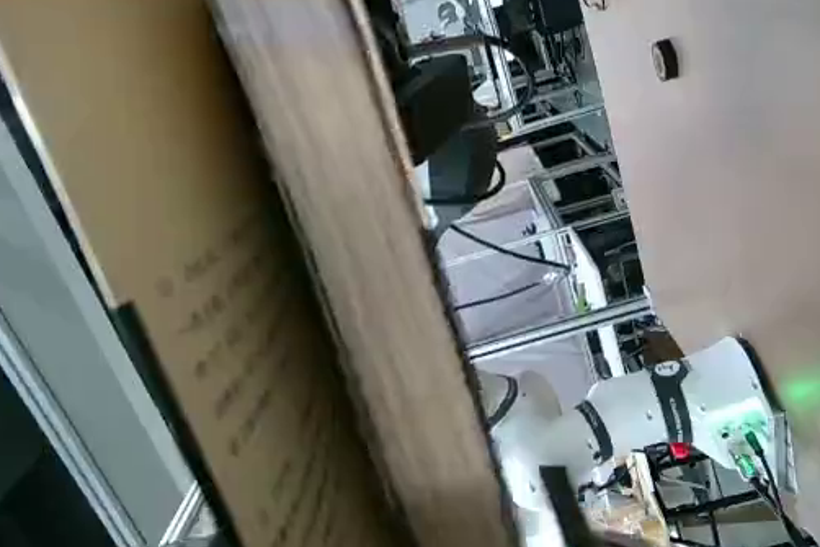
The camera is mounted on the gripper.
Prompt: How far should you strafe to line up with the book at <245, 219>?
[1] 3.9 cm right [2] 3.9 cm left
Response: [2]

